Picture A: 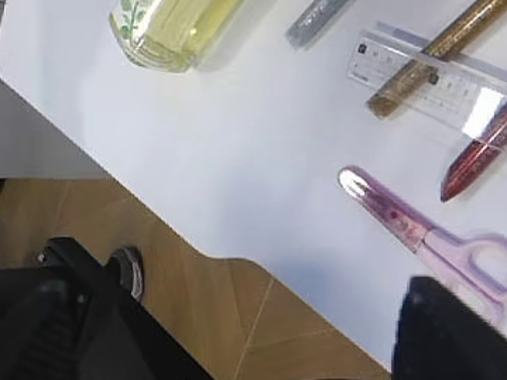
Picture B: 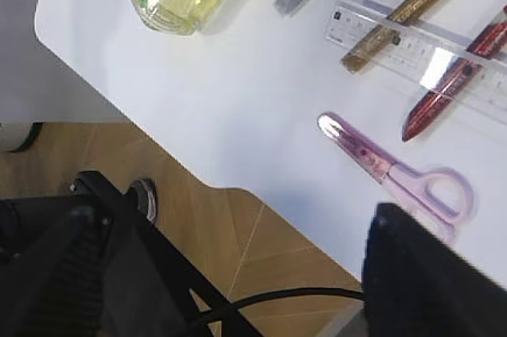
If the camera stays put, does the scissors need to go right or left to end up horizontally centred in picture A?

Left

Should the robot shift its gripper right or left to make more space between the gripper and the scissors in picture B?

Left

